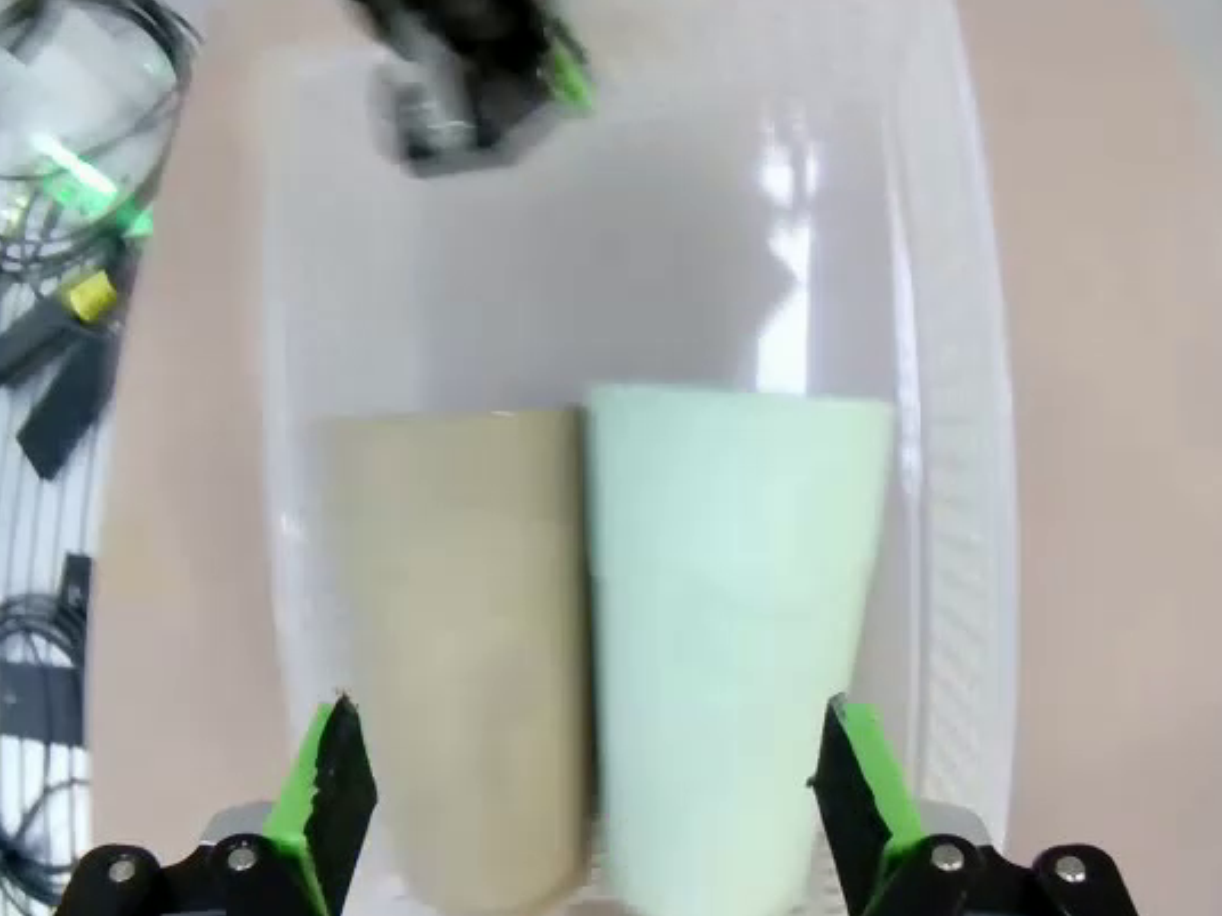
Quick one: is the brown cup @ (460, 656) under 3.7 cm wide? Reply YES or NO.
NO
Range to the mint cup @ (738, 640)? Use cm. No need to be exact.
20
